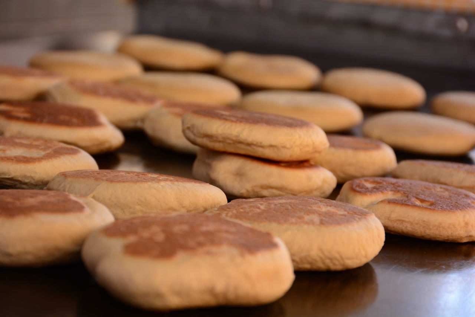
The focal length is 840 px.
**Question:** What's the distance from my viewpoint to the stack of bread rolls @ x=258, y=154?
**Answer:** 49.8 centimetres

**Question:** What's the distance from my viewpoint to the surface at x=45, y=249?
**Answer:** 38.8 centimetres

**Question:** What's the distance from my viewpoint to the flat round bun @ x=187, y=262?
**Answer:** 35.8 centimetres

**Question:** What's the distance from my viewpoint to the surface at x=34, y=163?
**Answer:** 47.8 centimetres

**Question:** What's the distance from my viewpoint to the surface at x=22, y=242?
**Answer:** 38.4 centimetres

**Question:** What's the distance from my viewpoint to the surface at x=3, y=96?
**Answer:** 65.6 centimetres

